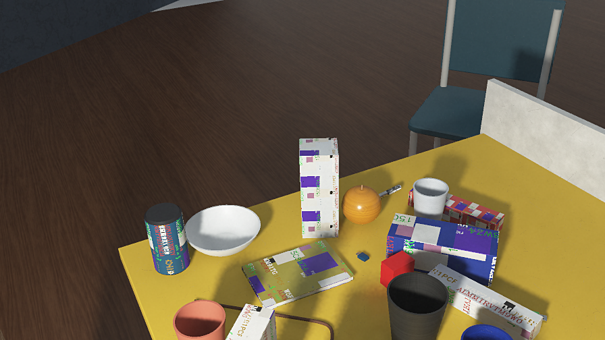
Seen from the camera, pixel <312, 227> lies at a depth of 111.7 cm.
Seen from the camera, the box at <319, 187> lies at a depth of 106.8 cm.
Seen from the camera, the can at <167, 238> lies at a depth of 100.4 cm.
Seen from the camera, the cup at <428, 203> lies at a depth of 108.3 cm.
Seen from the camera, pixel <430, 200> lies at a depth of 107.7 cm.
